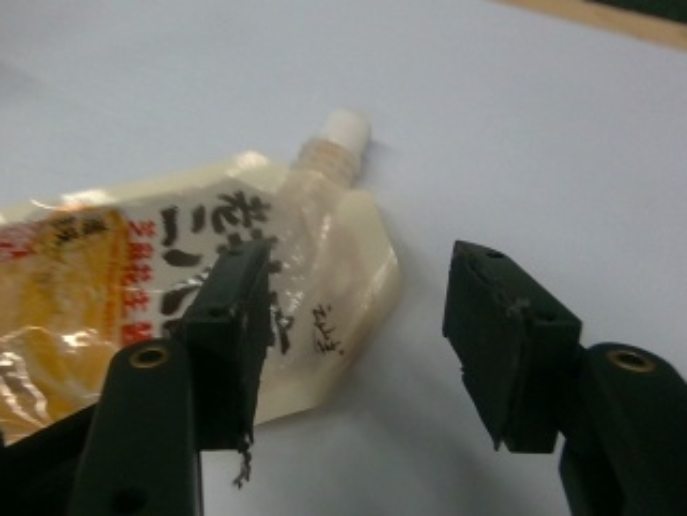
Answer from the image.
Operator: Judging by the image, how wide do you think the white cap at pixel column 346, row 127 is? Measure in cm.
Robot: 1.6
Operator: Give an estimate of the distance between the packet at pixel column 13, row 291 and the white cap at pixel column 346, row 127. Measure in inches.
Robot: 4.4
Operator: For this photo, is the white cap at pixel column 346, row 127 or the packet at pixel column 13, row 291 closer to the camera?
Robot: packet
